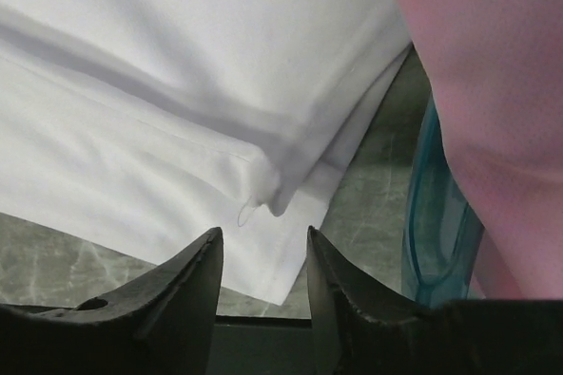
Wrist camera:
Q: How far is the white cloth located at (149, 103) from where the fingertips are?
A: 9.1cm
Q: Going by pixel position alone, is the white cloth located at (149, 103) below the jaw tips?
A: no
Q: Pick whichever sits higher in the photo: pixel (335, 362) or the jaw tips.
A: the jaw tips
